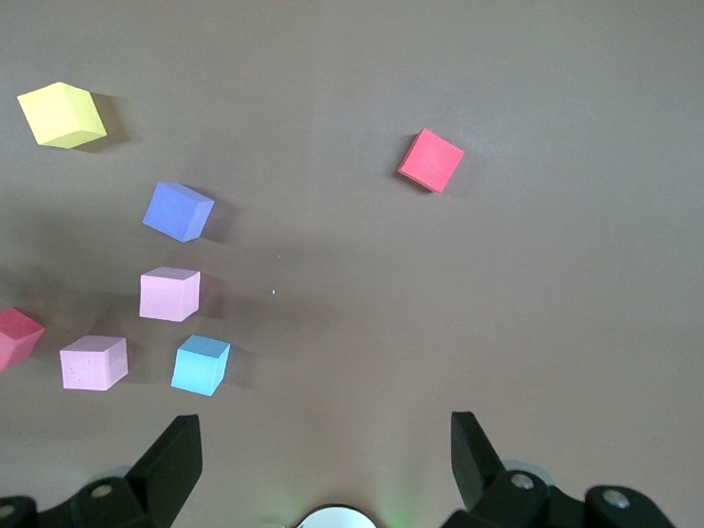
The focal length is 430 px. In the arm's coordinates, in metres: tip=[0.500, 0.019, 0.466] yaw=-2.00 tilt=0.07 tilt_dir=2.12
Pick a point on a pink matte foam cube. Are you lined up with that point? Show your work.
Pink matte foam cube: pixel (431, 160)
Where the gripper would land: (356, 250)
Error right in the picture ≈ 0.097 m
Error up in the picture ≈ 0.125 m
Picture right, in the arm's axes = (cos(yaw), sin(yaw)) = (cos(-2.00), sin(-2.00)) = (-0.416, -0.909)
Picture up, in the arm's axes = (-sin(yaw), cos(yaw)) = (0.909, -0.416)
Move = error right × picture right + error up × picture up = 0.097 × (-0.416, -0.909) + 0.125 × (0.909, -0.416) = (0.073, -0.140) m
Goal = tip + move = (0.500, 0.019) + (0.073, -0.140) = (0.573, -0.121) m
Distance to move = √(0.073² + (-0.140)²) = 0.158 m
Lined up (within 0.02 m)? 0.158 ≥ 0.02, so no
